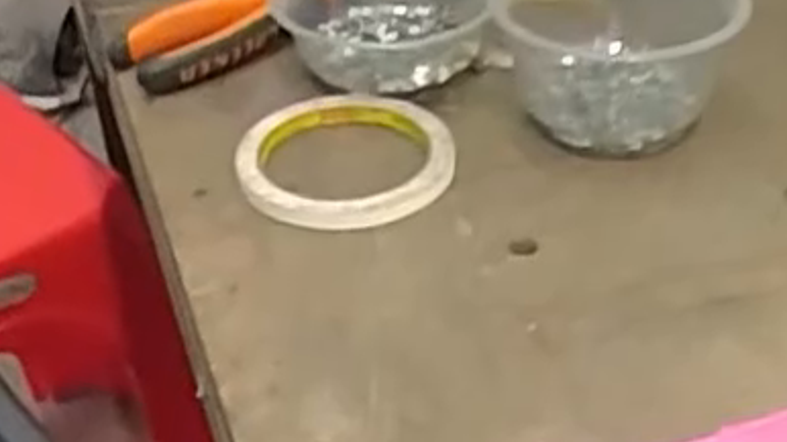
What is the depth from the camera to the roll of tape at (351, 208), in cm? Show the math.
Edge pixels: (234, 163), (457, 163)
True size parallel to the image plane ≈ 10.1 cm
Size in the image = 457 − 234 = 223 px
Focal length ≈ 1290 px
Depth = focal length × true size / size in the image = 1290 × 10.1 / 223 = 58.4 cm
